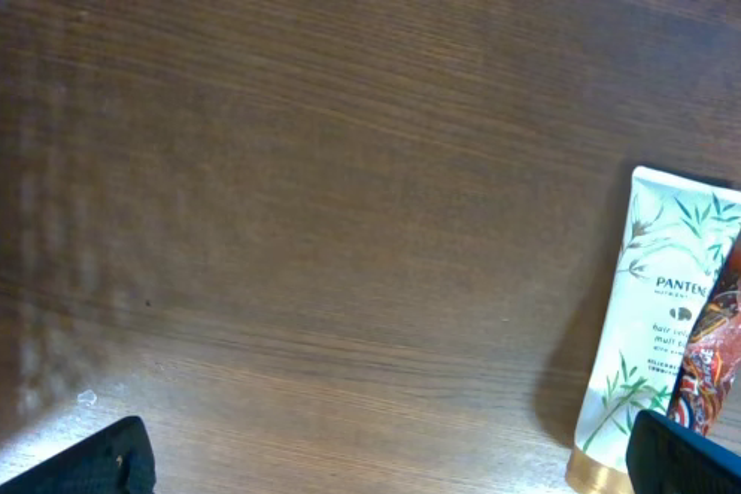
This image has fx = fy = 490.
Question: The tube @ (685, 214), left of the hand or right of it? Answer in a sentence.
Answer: Compared with the jaws, the tube @ (685, 214) is off to the right.

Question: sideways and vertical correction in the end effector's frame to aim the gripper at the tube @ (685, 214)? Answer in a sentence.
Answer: Aligning the claw with the tube @ (685, 214) in the gripper's frame takes 18.0 centimeters to the right and 2.8 centimeters down.

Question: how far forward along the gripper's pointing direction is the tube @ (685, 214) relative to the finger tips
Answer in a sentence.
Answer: Moving straight along its axis, the tool tip reaches the level of the tube @ (685, 214) after 21.1 centimeters.

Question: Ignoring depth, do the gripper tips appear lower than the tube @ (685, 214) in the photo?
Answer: Yes.

